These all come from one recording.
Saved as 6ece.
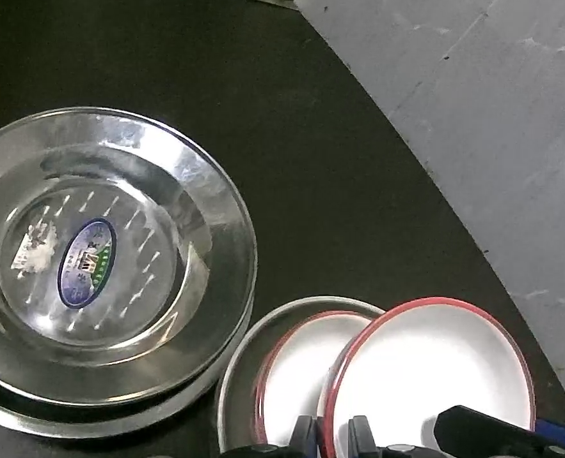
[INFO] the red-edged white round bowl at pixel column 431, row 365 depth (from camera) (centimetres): 17
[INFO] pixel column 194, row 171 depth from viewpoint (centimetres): 26
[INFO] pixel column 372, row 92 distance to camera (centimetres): 48
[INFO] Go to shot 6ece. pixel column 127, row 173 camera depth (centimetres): 25
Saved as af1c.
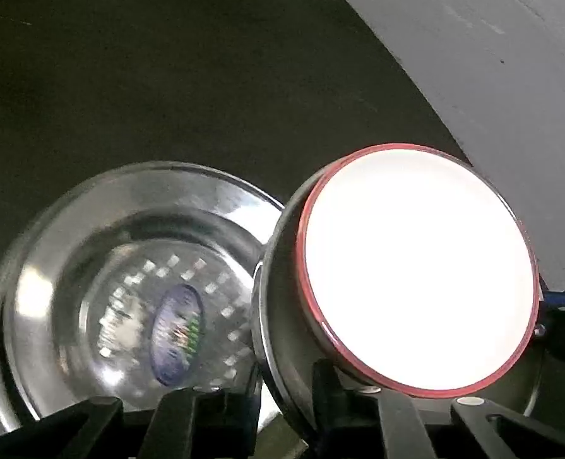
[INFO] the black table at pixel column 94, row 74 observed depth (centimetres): 30
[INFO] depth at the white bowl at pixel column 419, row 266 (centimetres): 15
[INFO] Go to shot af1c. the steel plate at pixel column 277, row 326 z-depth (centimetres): 15
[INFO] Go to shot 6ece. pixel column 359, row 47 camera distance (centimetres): 48
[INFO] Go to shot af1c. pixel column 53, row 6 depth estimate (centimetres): 32
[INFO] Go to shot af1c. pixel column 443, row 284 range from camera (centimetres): 15
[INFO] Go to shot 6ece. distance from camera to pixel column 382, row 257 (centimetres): 33
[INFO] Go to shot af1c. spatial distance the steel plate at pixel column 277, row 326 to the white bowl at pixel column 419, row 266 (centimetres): 5
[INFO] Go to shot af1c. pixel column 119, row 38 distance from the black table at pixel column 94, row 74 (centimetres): 5
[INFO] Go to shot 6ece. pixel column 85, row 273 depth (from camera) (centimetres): 22
